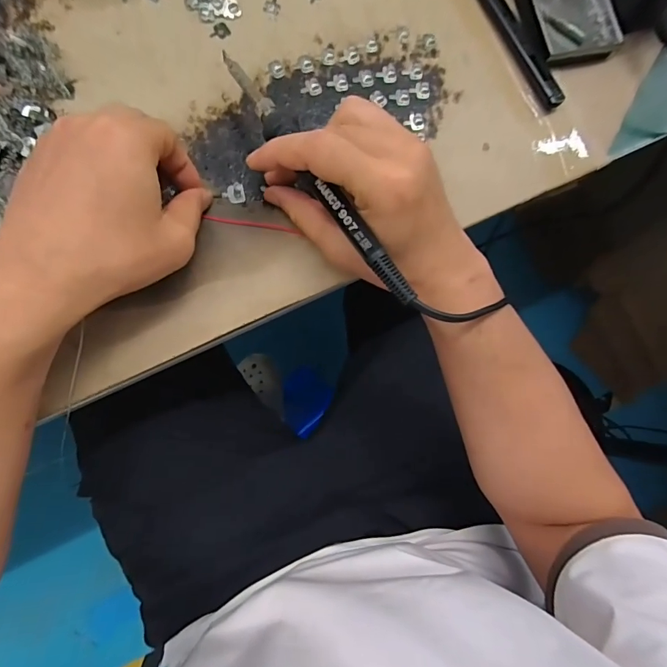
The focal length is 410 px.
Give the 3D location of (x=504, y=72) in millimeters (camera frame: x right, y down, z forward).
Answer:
(133, -204, 335)

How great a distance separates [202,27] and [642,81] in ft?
1.195

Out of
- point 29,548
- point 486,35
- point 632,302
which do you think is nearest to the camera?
point 486,35

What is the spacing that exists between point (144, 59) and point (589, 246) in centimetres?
106.9

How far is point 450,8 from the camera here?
1.103 ft

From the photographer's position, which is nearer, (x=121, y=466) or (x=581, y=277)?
(x=121, y=466)

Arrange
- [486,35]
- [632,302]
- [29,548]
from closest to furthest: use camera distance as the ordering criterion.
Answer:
[486,35], [29,548], [632,302]

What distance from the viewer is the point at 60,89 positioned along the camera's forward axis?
0.273 m

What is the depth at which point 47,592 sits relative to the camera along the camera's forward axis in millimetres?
856

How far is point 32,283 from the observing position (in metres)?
0.180

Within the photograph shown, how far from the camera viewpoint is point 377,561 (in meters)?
0.316

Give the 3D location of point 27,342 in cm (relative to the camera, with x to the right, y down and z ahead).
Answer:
(-14.5, 0.4, 18.4)

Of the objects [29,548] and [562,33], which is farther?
[29,548]

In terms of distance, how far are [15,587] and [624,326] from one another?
1550mm

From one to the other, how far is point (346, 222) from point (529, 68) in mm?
231

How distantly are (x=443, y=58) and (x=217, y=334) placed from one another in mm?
277

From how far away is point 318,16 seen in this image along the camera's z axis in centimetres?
31.7

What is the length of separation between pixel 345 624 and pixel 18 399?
24.5 cm

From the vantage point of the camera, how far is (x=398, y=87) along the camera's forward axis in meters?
0.323

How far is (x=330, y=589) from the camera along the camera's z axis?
0.301m

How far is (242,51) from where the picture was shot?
302mm

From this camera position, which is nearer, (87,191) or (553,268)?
(87,191)

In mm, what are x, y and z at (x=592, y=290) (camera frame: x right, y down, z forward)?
(657, -109, 1089)
